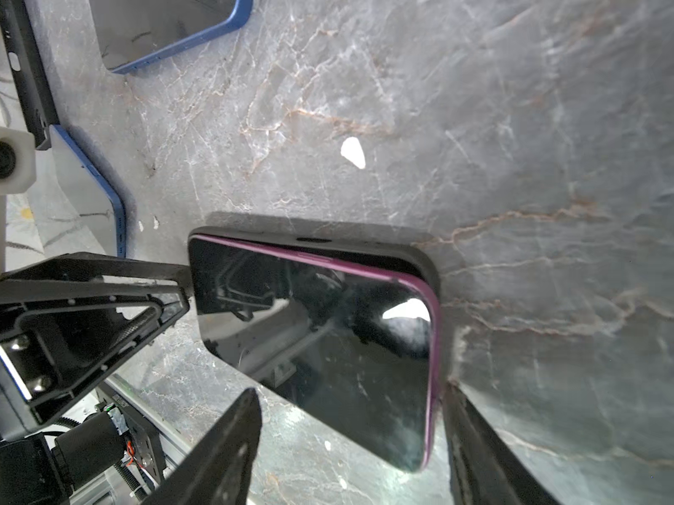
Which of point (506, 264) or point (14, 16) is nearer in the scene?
point (506, 264)

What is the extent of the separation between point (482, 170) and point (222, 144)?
0.13 meters

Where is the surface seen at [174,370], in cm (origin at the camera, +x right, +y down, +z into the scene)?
(-15.1, 10.2, 27.8)

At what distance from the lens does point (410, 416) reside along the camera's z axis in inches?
4.15

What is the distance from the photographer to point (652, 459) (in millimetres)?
76

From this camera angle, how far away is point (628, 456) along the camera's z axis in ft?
0.26

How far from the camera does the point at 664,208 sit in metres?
0.06

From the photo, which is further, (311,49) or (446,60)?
(311,49)

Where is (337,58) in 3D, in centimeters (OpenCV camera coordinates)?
(0.1, -6.8, 10.4)

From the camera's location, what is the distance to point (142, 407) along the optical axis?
36.3 cm

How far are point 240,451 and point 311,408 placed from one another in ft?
0.20

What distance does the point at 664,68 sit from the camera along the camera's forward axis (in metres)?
0.06

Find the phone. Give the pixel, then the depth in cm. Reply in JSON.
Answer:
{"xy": [318, 340], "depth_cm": 12.4}

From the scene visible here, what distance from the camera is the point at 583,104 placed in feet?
0.22

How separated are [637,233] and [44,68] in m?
0.48

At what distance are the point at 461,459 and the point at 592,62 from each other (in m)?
0.10

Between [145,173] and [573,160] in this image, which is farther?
[145,173]

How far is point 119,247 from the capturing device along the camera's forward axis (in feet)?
0.90
